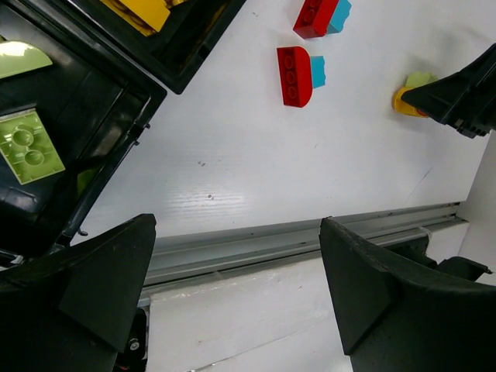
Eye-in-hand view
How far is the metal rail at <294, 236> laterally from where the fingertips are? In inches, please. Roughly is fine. 3 in to the right
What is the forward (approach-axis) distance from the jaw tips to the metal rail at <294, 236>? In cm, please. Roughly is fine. ~15 cm
